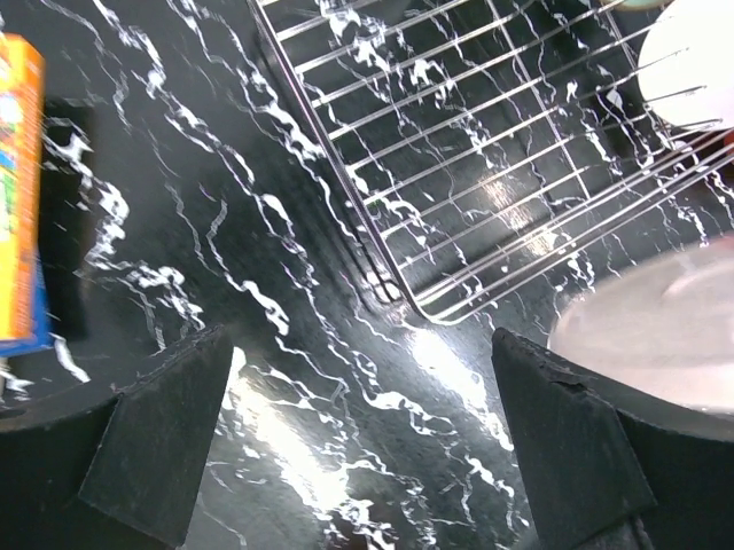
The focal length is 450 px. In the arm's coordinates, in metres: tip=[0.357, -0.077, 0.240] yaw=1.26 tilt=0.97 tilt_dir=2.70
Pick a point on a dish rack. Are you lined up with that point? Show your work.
Dish rack: pixel (490, 138)
Going straight down, the gripper lands at: (314, 326)
Error right in the image ≈ 0.157 m
Error up in the image ≈ 0.174 m
Image right, in the arm's axes = (cos(yaw), sin(yaw)) = (cos(1.26), sin(1.26)) = (0.306, 0.952)
Image up, in the arm's axes = (-sin(yaw), cos(yaw)) = (-0.952, 0.306)
Move = error right * image right + error up * image up = 0.157 * (0.306, 0.952) + 0.174 * (-0.952, 0.306) = (-0.118, 0.203) m
New position = tip + move = (0.357, -0.077) + (-0.118, 0.203) = (0.239, 0.126) m
Distance to move = sqrt((-0.118)^2 + 0.203^2) = 0.235 m
Lined up (within 0.02 m)? 0.235 >= 0.02, so no
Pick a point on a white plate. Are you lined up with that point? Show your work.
White plate: pixel (684, 56)
Going straight down, the gripper lands at: (314, 326)
Error right in the image ≈ 0.303 m
Error up in the image ≈ 0.233 m
Image right, in the arm's axes = (cos(yaw), sin(yaw)) = (cos(1.26), sin(1.26)) = (0.306, 0.952)
Image up, in the arm's axes = (-sin(yaw), cos(yaw)) = (-0.952, 0.306)
Move = error right * image right + error up * image up = 0.303 * (0.306, 0.952) + 0.233 * (-0.952, 0.306) = (-0.129, 0.360) m
New position = tip + move = (0.357, -0.077) + (-0.129, 0.360) = (0.228, 0.283) m
Distance to move = sqrt((-0.129)^2 + 0.360^2) = 0.382 m
Lined up (within 0.02 m)? 0.382 >= 0.02, so no
